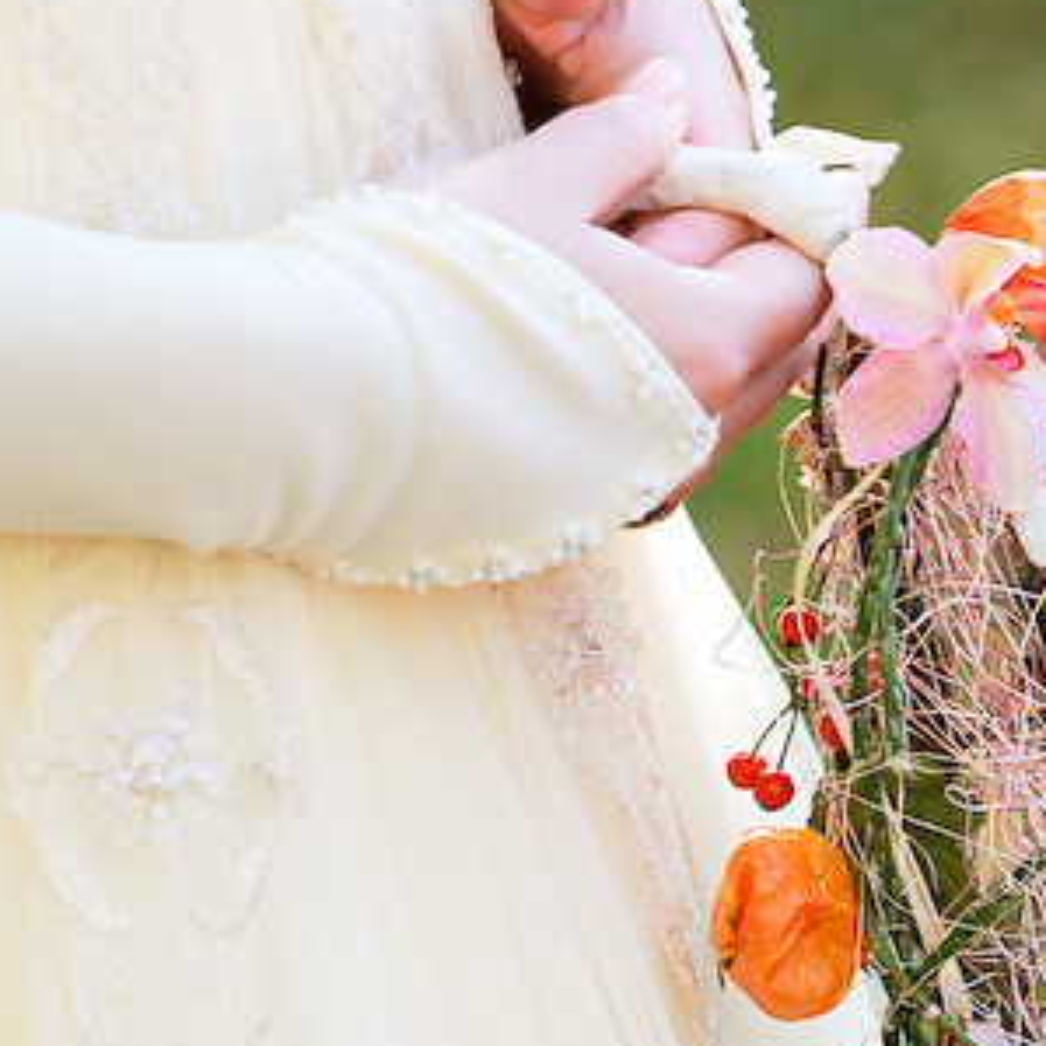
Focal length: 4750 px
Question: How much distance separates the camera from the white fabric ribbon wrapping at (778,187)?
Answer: From the lens, the white fabric ribbon wrapping at (778,187) is about 1099 millimeters away.

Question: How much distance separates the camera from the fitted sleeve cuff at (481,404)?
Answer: From the lens, the fitted sleeve cuff at (481,404) is about 1021 millimeters away.

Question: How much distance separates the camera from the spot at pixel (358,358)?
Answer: From the lens, the spot at pixel (358,358) is about 1003 millimeters away.

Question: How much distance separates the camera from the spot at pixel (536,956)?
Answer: From the lens, the spot at pixel (536,956) is about 1069 millimeters away.

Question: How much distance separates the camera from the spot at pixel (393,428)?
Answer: From the lens, the spot at pixel (393,428) is about 1010 millimeters away.

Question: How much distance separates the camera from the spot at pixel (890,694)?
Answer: From the lens, the spot at pixel (890,694) is about 1070 millimeters away.

